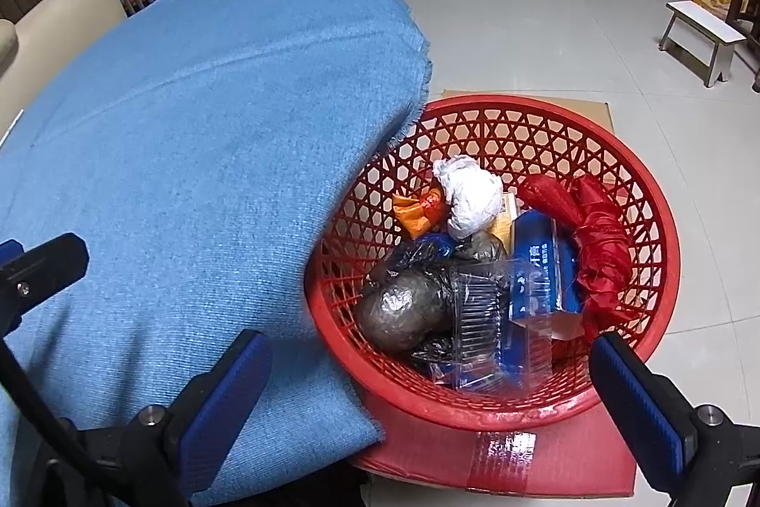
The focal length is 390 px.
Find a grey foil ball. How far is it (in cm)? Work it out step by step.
Location: (400, 309)
Edges: (384, 282), (423, 340)
Size in pixels = sqrt((423 - 384)^2 + (340 - 282)^2) = 70 px
Actual size ≈ 4.5 cm
Depth = focal length * actual size / size in pixels = 390 * 4.5 / 70 = 25.1 cm
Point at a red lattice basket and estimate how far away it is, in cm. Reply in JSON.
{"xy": [546, 127], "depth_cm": 29.5}
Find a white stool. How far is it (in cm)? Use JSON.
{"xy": [704, 39], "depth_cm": 104.7}
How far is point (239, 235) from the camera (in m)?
0.185
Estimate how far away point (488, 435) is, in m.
0.275
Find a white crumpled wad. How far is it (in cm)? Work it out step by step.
Location: (473, 196)
Edges: (446, 201), (503, 186)
Size in pixels = sqrt((503 - 446)^2 + (201 - 186)^2) = 59 px
Actual size ≈ 4.6 cm
Depth = focal length * actual size / size in pixels = 390 * 4.6 / 59 = 30.4 cm
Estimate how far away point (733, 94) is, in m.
1.093
